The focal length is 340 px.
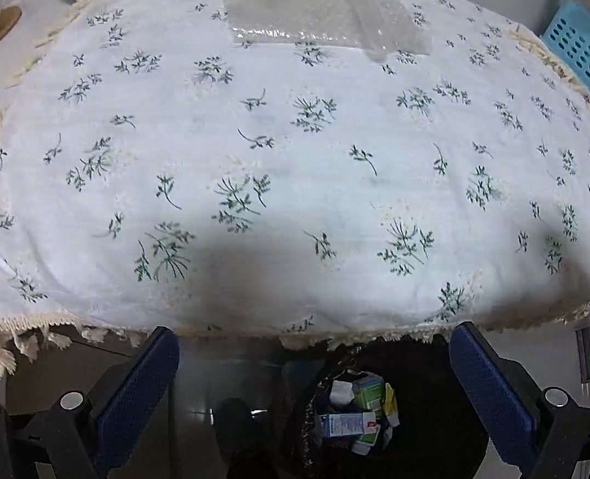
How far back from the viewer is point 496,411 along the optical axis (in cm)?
7.0

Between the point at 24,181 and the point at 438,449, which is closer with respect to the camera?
the point at 24,181

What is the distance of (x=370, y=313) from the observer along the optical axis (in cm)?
21.1

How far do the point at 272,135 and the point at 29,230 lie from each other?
0.19 meters

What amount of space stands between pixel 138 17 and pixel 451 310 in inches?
16.78

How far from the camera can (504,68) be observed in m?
0.36

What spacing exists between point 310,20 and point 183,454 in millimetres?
1061

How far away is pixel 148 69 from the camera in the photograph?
0.26 meters

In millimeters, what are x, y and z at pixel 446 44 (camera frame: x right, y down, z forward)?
(192, -252, 350)

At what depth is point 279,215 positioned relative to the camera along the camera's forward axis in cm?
21.6

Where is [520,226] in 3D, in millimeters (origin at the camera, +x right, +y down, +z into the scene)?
(193, -11, 244)

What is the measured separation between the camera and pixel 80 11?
0.28 meters

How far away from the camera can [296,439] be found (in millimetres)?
351

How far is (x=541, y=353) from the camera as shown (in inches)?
42.14

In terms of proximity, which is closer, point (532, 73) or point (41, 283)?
point (41, 283)

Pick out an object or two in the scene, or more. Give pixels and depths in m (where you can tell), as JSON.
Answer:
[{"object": "black-lined bin", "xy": [437, 454], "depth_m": 0.422}, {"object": "flowered tablecloth", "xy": [316, 152], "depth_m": 0.241}, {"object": "clear bubble-wrap sheet", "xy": [316, 12]}]

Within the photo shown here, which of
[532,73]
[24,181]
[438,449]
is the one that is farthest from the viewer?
[438,449]

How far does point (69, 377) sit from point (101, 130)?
296 mm
